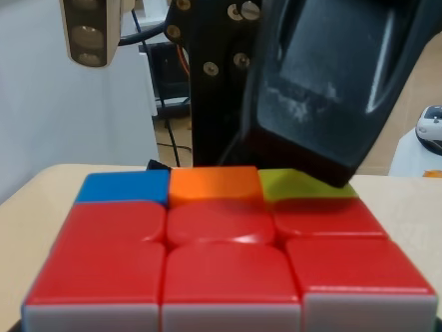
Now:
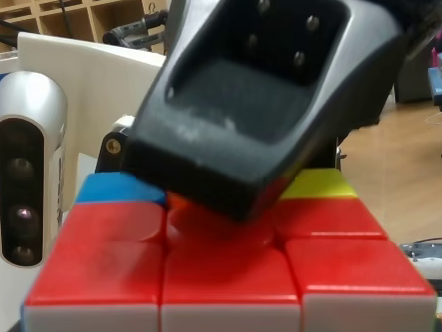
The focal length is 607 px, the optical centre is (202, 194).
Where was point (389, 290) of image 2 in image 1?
moved
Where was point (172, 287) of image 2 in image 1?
moved
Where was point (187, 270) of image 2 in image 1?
moved
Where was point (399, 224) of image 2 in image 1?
[428, 90]
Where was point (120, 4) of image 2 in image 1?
out of view
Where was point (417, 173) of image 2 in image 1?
out of view
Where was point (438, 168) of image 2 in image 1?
out of view
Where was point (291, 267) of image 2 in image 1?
on the gripper
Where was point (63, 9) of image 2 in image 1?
out of view
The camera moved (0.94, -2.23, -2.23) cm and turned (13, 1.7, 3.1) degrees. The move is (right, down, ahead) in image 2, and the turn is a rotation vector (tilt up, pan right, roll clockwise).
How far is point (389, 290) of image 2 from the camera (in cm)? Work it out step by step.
In image 1: it moved, so can't triangulate
Depth by eye: about 7.9 cm
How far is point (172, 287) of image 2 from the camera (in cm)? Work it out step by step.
In image 1: it moved, so can't triangulate
Depth by eye: about 8.0 cm
